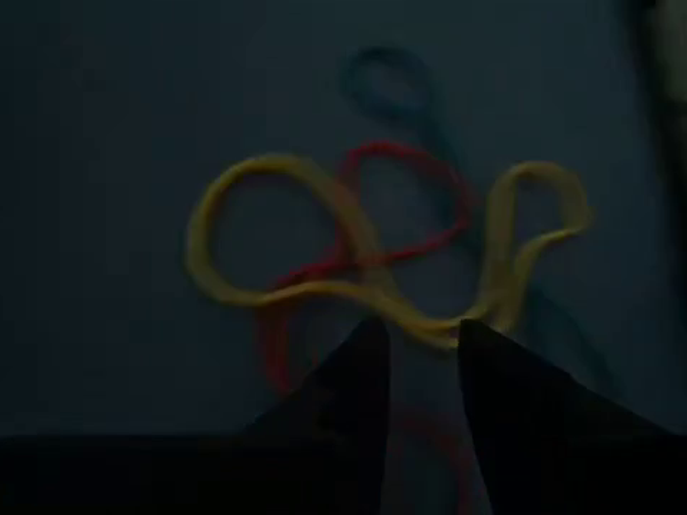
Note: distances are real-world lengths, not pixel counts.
(1) How far is the spot at pixel [367, 77] to the spot at pixel [400, 494]?
Solution: 130 mm.
(2) depth check: the spot at pixel [96, 170] beyond the spot at pixel [620, 26]?
Solution: No.
(3) What's the spatial distance between the spot at pixel [96, 170] and the spot at pixel [420, 57]?
Solution: 113 mm.
(4) What's the z-distance of the spot at pixel [420, 57] from the camera?
Solution: 169 mm.
